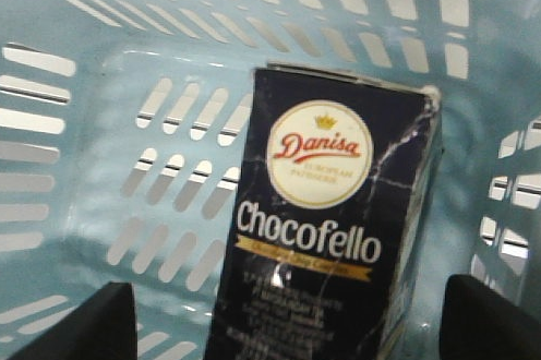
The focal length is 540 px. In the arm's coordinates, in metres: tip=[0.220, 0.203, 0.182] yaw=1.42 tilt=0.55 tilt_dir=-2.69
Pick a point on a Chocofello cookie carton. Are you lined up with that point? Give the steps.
Chocofello cookie carton: pixel (320, 266)
Going straight down, the gripper lands at: (286, 320)
Error right in the image ≈ 0.009 m
Error up in the image ≈ 0.013 m
Image right, in the arm's axes = (cos(yaw), sin(yaw)) = (cos(1.42), sin(1.42)) = (0.150, 0.989)
Image up, in the arm's axes = (-sin(yaw), cos(yaw)) = (-0.989, 0.150)
Move = error right × image right + error up × image up = 0.009 × (0.150, 0.989) + 0.013 × (-0.989, 0.150) = (-0.012, 0.011) m
Target = tip + move = (0.220, 0.203) + (-0.012, 0.011) = (0.208, 0.214) m
Distance to move = √((-0.012)² + 0.011²) = 0.016 m
Lined up (within 0.02 m)? 0.016 < 0.02, so yes
